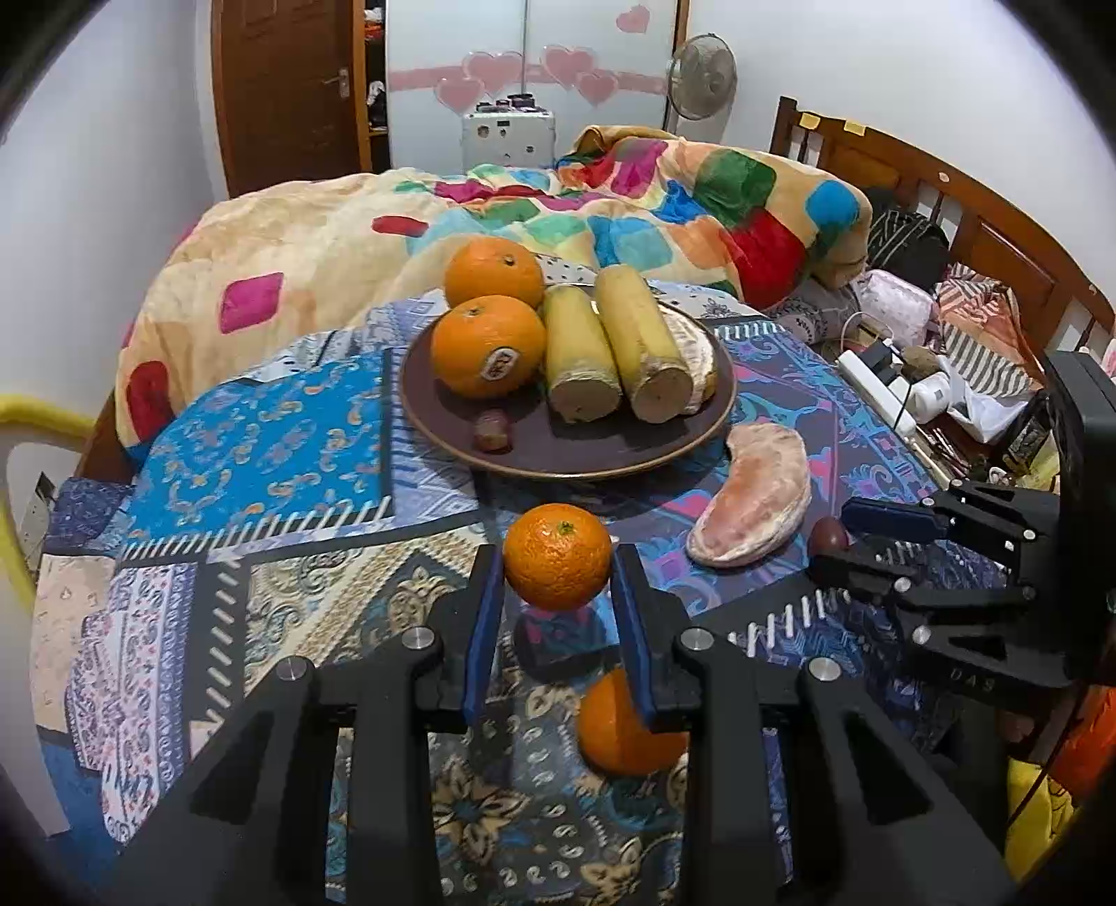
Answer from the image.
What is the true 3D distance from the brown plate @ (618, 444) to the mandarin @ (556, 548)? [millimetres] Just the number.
104
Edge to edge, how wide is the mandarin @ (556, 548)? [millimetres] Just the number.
30
